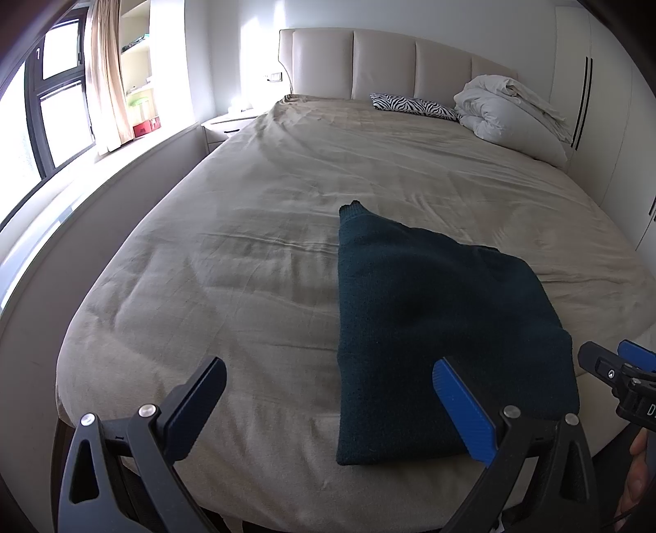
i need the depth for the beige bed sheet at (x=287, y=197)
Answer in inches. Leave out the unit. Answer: 15.6
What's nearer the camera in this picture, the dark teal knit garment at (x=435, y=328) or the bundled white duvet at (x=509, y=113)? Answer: dark teal knit garment
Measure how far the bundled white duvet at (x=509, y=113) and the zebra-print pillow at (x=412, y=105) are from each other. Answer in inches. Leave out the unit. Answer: 25.3
